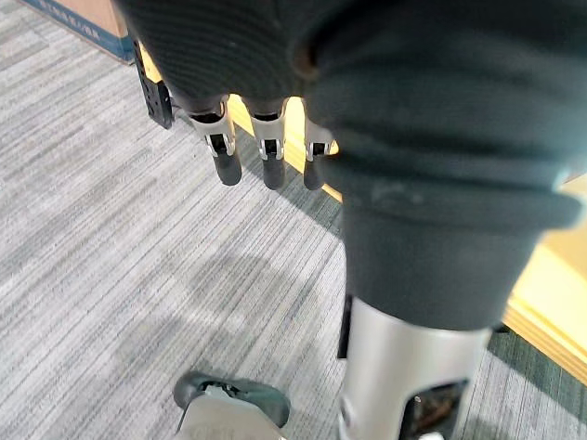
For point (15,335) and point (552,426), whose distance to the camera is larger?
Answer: Point (552,426).
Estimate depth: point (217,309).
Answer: ~0.504 m.
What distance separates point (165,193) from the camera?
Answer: ~0.574 m.
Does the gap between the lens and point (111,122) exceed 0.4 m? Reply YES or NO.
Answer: YES.
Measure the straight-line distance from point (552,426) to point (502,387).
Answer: ~0.132 m.
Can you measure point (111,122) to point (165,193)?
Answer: ~0.202 m.
